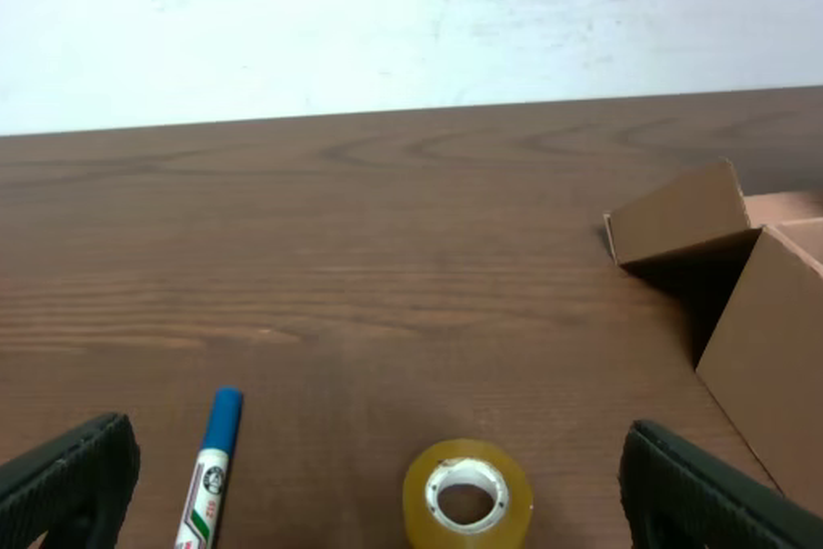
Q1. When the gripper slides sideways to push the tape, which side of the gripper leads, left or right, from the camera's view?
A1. Right.

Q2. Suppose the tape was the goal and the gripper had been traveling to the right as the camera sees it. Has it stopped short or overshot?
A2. Stopped short.

